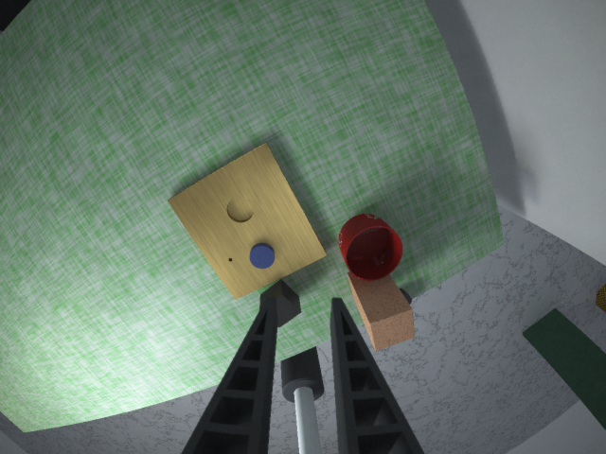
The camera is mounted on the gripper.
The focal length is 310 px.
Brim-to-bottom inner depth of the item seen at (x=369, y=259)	0.06 m
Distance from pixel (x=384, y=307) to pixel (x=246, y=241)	0.23 m
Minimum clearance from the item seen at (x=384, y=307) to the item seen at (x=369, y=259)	0.01 m
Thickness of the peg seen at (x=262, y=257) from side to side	0.04 m
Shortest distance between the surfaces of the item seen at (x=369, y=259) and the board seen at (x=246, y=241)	0.02 m
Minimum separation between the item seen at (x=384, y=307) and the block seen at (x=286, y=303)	0.09 m
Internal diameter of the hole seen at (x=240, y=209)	0.04 m
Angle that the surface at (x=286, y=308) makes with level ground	0°
